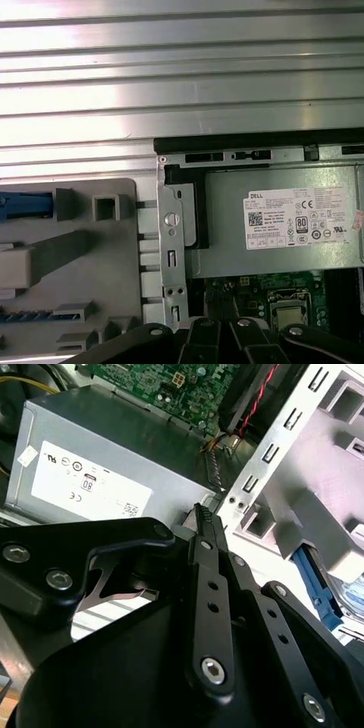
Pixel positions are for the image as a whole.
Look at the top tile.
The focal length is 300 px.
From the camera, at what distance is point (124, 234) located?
373mm

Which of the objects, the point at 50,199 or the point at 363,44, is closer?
the point at 50,199

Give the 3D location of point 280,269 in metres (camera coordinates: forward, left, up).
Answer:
(0.214, -0.072, -0.064)

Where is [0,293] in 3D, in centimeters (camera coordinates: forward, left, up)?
(36.4, 21.4, -13.1)

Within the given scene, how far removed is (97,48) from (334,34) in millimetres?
306

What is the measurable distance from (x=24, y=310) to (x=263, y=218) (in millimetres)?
320

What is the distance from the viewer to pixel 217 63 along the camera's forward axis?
38.2 centimetres

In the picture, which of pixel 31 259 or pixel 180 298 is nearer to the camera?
pixel 180 298

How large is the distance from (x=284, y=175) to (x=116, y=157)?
0.23 meters

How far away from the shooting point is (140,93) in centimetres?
38.5

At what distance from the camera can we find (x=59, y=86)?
0.39m

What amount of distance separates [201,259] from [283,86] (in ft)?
0.87

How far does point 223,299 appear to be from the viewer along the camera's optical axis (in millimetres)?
152

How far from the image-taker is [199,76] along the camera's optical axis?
0.38 metres

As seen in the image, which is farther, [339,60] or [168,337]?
[339,60]

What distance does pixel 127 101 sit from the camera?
38.5 cm

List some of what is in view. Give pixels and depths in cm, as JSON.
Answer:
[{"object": "disk", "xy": [4, 205], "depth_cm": 25.8}]

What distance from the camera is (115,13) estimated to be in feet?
1.28
